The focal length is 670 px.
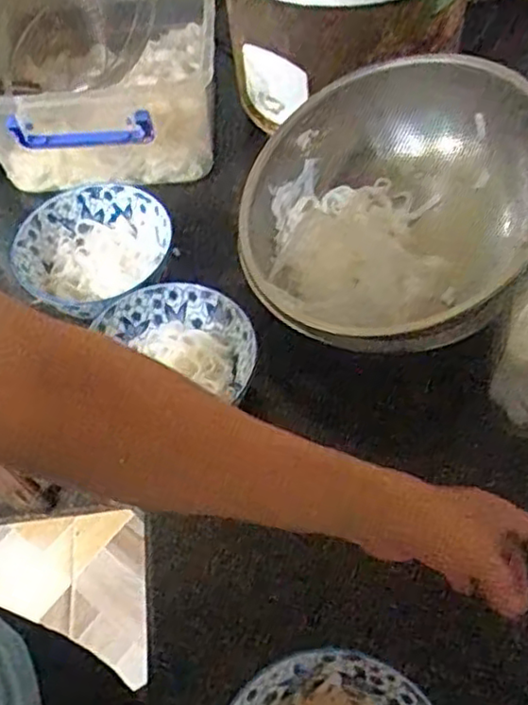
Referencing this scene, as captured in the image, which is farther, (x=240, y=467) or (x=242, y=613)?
(x=242, y=613)

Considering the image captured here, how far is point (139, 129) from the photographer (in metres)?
0.782

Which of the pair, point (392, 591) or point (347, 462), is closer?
point (347, 462)

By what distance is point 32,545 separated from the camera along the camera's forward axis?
1.310m

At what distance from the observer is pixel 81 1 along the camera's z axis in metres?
0.974

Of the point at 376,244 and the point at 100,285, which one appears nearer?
the point at 376,244

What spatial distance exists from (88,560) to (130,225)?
2.562 ft

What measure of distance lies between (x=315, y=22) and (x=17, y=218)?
0.455m

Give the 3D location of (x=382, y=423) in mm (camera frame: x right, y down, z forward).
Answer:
(129, 78, 726)

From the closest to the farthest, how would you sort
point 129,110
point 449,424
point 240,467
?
point 240,467, point 449,424, point 129,110

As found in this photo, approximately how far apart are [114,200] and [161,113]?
160 millimetres

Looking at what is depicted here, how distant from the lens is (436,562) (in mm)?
425

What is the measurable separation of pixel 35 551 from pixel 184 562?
814 mm

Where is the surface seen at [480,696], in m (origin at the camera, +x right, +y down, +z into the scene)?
(0.177, 0.280, 0.533)

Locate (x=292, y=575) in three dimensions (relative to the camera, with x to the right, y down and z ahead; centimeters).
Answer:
(2.5, 19.5, 57.9)

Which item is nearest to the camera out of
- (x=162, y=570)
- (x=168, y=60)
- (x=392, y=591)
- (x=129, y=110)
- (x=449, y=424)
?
(x=392, y=591)

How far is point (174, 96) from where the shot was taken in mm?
843

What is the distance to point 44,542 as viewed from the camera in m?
1.308

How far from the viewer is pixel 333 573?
0.569 metres

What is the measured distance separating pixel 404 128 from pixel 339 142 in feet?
0.237

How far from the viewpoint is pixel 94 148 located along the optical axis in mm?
856

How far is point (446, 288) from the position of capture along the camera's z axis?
0.648 metres

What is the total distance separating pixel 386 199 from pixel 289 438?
0.383 metres
